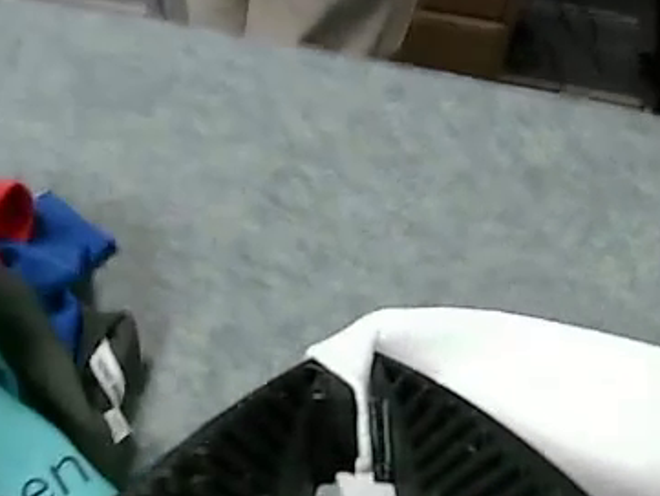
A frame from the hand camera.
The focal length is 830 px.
What distance separates the surface at (x=518, y=273) from the surface at (x=635, y=306)? Measure in meters. Reply in plain English. -> 0.064 meters or so.
please estimate depth for the surface at (x=92, y=52)
Measure in meters. Reply in plain English. -> About 0.554 meters from the camera.
Estimate depth: the surface at (x=101, y=178). Measure in meters. Reply in plain English. -> The depth is 0.498 meters.
How far away from the viewer does the surface at (x=635, y=306) sit? Measure in meters. Reply in plain English. -> The surface at (x=635, y=306) sits about 0.435 meters away.
How far does the surface at (x=631, y=191) lie from the point of view of this shot? Measure in meters. Reply in plain English. -> About 0.473 meters.
Work out how far the surface at (x=518, y=273) is from the camera's viewpoint. Measure in meters. Reply in plain English. -> 0.449 meters or so.
